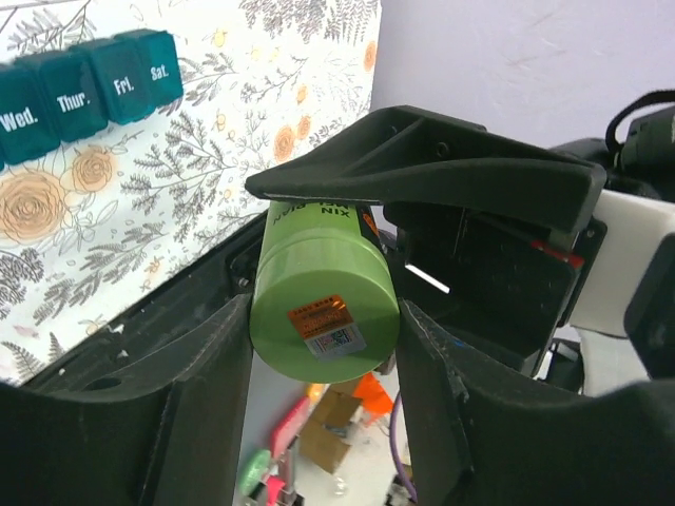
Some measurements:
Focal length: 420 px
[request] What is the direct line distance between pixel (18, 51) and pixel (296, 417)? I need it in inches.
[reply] 28.0 in.
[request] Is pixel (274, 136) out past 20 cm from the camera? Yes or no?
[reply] Yes.
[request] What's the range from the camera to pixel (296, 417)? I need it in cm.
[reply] 77.6 cm.
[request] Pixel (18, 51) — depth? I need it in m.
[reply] 0.198 m.
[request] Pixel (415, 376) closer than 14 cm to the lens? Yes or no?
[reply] Yes.
